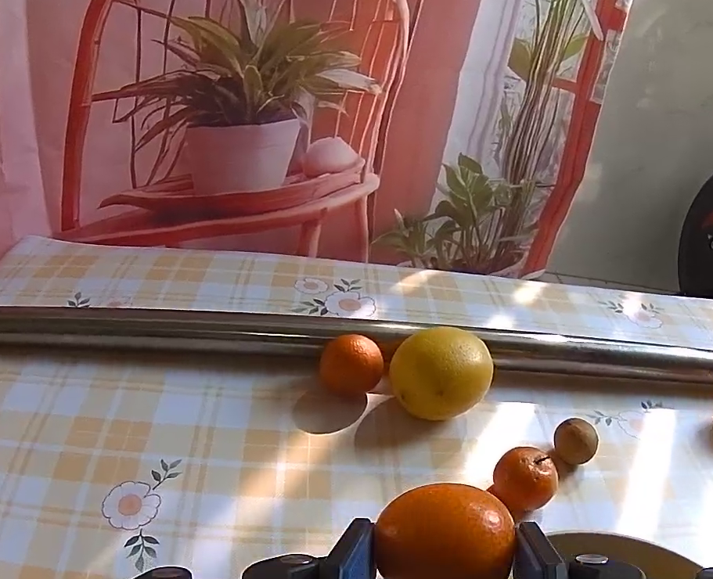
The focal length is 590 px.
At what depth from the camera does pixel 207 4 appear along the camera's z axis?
0.531 meters

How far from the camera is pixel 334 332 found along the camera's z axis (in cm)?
36.9

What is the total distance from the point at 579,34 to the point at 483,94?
0.230 meters

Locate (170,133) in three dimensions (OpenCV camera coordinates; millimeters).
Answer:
(-197, -169, 584)

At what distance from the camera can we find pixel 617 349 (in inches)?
15.18

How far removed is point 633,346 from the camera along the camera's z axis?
0.388 m

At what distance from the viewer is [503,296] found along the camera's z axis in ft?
1.610

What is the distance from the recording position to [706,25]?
121.8cm

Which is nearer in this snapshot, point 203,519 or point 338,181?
point 203,519

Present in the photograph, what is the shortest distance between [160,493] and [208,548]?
0.043 meters

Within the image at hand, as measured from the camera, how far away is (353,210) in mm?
796

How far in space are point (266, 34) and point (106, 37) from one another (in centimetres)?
17.3

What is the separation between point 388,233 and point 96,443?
2.065 ft

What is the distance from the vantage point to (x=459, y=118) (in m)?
0.832

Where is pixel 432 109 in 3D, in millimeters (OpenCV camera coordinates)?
(99, -255, 793)

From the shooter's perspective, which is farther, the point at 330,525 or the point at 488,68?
the point at 488,68

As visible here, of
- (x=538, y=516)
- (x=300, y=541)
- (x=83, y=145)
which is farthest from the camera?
(x=83, y=145)

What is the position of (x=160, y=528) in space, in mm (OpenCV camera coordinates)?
(-99, 111, 257)

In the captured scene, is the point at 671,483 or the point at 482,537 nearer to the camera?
the point at 482,537

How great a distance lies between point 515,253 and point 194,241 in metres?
0.610

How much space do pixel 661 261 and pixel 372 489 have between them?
1538 mm

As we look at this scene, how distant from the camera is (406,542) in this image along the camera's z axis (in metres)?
0.124

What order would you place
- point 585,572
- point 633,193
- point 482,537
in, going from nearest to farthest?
1. point 585,572
2. point 482,537
3. point 633,193
